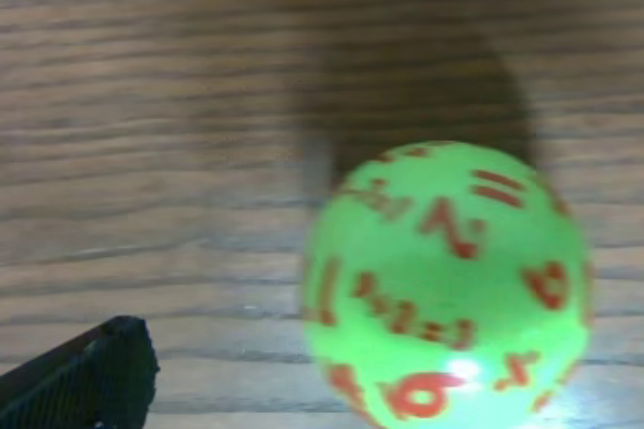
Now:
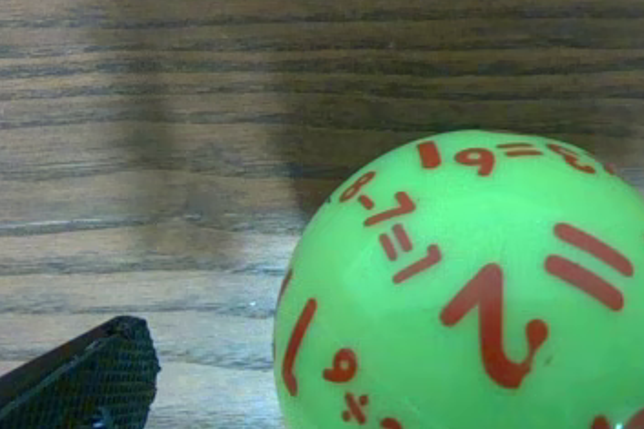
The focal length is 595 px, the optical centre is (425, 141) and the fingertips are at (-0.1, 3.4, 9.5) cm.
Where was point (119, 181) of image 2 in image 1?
[145, 217]
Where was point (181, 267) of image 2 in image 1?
[195, 281]
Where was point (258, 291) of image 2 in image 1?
[256, 297]
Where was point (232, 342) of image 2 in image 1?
[238, 339]
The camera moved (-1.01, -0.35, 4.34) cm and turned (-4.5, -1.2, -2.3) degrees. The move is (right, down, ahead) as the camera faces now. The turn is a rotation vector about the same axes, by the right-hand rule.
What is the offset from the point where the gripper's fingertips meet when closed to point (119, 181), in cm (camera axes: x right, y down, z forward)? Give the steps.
In image 1: (145, 217)
Lens distortion: small
With the camera's turn undone = (145, 217) rotated by (4.5, 1.2, 2.3) degrees = (160, 159)
Disparity in x = 160 − 119 = 41 px
Pixels from centre = 160 − 425 = -265 px
Depth = (focal length × move right − pixels from centre × move ahead) / disparity = (595 × (-1.01) − (-265) × 4.34) / 41 = (-600.95 − (-1150.1)) / 41 = 549.15 / 41 = 13.4 cm
Right of the camera = (x − centre x) × depth / focal length = (119 − 425) × 13.4 / 595 = -6.9 cm
Down from the camera = (y − centre y) × depth / focal length = (181 − 141) × 13.4 / 595 = 0.9 cm
Offset = (right, down, depth) − fingertips = (-6.9, 0.9, 13.4) − (-0.1, 3.4, 9.5) = (-6.8, -2.5, 3.9) cm
Would closing now pinch that exact spot? no
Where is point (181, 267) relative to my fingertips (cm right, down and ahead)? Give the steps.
In image 1: (195, 281)
Lens distortion: small
With the camera's turn undone = (195, 281) rotated by (4.5, 1.2, 2.3) degrees = (208, 223)
Disparity in y = 223 − 267 = -44 px
Pixels from centre = 223 − 141 = 82 px
Depth = (focal length × move down − pixels from centre × move ahead) / disparity = (595 × (-0.35) − 82 × 4.34) / (-44) = (-208.25 − 355.88) / (-44) = -564.13 / (-44) = 12.8 cm
Right of the camera = (x − centre x) × depth / focal length = (181 − 425) × 12.8 / 595 = -5.2 cm
Down from the camera = (y − centre y) × depth / focal length = (267 − 141) × 12.8 / 595 = 2.7 cm
Offset = (right, down, depth) − fingertips = (-5.2, 2.7, 12.8) − (-0.1, 3.4, 9.5) = (-5.1, -0.7, 3.3) cm
Would closing now pinch that exact spot? no
